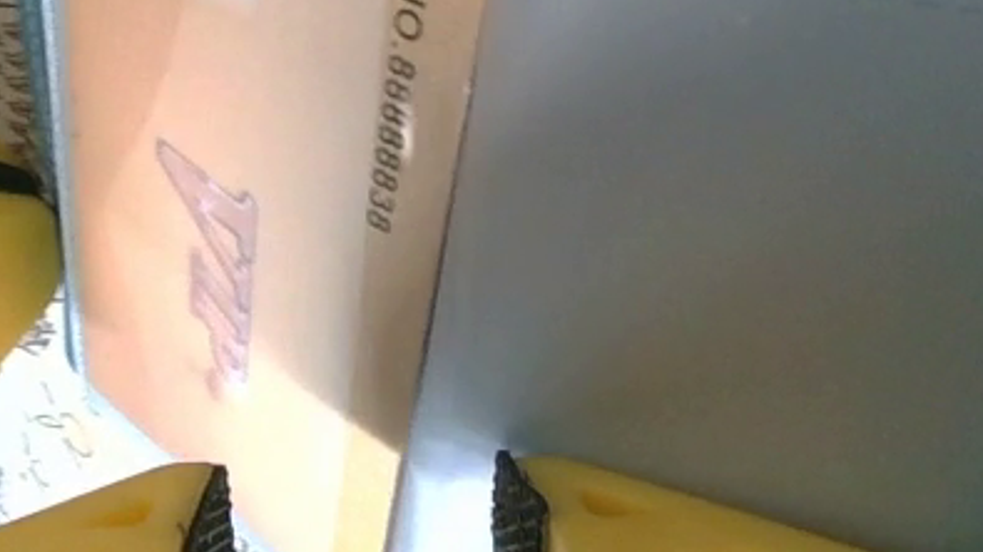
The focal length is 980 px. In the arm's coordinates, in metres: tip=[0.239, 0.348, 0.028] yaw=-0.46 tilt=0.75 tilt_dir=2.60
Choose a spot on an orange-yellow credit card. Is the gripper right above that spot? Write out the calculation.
Orange-yellow credit card: pixel (267, 16)
Spot straight below the gripper: (415, 465)
Gap right in the picture ≈ -0.015 m
Gap up in the picture ≈ 0.044 m
Picture right, in the arm's axes = (cos(yaw), sin(yaw)) = (cos(-0.46), sin(-0.46)) = (0.896, -0.444)
Picture up, in the arm's axes = (-sin(yaw), cos(yaw)) = (0.444, 0.896)
Move = gap right · picture right + gap up · picture up = -0.015 · (0.896, -0.444) + 0.044 · (0.444, 0.896) = (0.006, 0.046) m
Goal = tip + move = (0.239, 0.348) + (0.006, 0.046) = (0.245, 0.394) m
Length of the move = √(0.006² + 0.046²) = 0.046 m
Lined up (within 0.02 m)? 0.046 ≥ 0.02, so no
